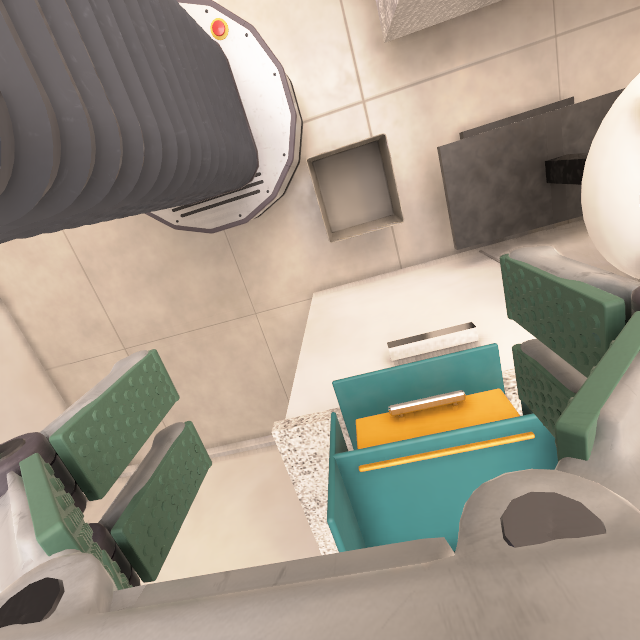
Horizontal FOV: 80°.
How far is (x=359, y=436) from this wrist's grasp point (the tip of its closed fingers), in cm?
39.0

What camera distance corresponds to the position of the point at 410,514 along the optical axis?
1.532 feet

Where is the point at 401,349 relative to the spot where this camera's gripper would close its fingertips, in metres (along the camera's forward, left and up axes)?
(0.658, -0.164, -0.044)

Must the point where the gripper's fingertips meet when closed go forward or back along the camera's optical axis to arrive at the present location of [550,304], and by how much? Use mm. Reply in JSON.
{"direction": "back", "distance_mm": 40}

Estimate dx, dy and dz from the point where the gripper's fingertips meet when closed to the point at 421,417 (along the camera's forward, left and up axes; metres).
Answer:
(0.363, -0.126, -0.109)

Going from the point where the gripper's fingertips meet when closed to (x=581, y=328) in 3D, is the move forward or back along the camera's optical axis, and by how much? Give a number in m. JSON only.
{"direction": "back", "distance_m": 0.051}

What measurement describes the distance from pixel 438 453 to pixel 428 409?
8.2 cm

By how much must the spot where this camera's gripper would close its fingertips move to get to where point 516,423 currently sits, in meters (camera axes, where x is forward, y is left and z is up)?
(0.284, -0.209, -0.095)

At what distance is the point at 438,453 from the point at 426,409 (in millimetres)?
83

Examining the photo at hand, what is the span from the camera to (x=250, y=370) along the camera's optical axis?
162.2cm

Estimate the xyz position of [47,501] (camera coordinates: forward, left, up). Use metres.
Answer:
(0.063, 0.045, -0.030)

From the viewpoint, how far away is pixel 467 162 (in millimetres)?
1061

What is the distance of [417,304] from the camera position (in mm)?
1057

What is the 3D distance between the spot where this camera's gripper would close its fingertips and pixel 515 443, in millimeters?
382

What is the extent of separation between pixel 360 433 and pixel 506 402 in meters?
0.187

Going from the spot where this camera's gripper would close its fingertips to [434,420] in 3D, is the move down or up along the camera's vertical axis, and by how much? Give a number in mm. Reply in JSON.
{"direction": "down", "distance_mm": 109}

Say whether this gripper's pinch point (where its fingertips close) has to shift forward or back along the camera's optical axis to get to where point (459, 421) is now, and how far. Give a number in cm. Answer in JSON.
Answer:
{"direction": "forward", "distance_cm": 33.5}

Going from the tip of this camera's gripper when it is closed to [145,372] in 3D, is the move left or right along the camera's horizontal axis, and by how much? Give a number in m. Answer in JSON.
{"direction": "left", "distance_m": 0.061}

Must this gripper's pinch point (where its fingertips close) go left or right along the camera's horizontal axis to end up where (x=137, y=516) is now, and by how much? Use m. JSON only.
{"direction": "left", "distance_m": 0.055}

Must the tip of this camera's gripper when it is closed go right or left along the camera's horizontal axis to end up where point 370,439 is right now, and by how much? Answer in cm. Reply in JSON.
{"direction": "right", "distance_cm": 5.8}
